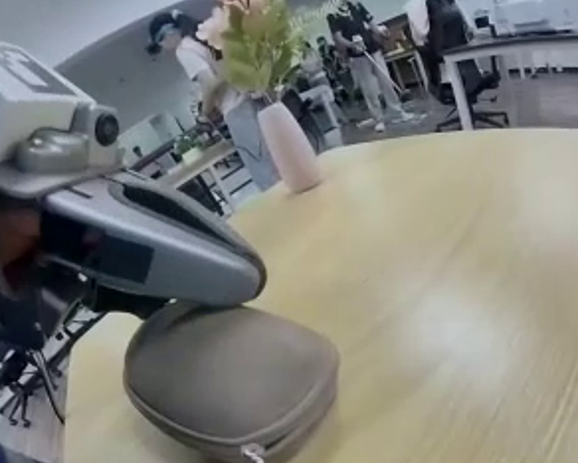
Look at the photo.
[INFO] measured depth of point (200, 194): 309.8 cm.
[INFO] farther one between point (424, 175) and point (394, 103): Point (394, 103).
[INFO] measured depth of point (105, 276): 12.1 cm.
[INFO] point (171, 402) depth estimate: 10.9 cm.
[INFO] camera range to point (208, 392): 11.0 cm.
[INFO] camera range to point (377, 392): 12.8 cm.
